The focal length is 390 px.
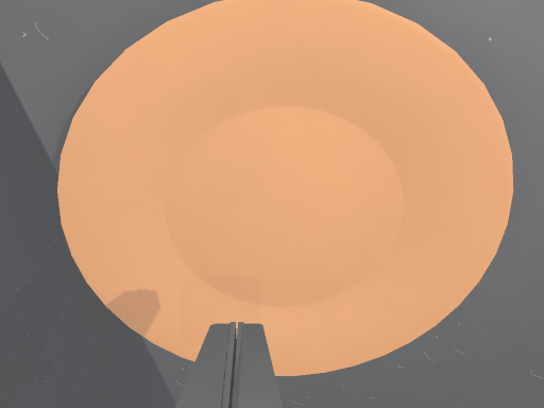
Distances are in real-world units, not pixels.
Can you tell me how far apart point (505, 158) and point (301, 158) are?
0.10 meters

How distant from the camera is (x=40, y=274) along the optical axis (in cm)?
69.2

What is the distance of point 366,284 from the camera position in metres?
0.27

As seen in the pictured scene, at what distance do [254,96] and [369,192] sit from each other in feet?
0.29

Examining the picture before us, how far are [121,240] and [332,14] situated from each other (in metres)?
0.17

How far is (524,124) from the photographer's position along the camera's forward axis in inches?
8.36

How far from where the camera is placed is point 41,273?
0.69m

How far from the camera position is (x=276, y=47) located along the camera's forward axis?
17.7cm

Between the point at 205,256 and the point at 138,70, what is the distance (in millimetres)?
123

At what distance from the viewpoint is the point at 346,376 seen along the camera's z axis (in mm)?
325

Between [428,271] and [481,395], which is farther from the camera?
[481,395]

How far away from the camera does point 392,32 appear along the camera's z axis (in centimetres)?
16.8

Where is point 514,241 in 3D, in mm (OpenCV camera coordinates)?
(159, 25, 254)

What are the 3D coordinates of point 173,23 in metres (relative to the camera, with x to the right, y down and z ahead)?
(-0.042, -0.076, 0.164)

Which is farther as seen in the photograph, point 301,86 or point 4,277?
point 4,277

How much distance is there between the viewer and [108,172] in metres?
0.21

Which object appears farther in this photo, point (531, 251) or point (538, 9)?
point (531, 251)
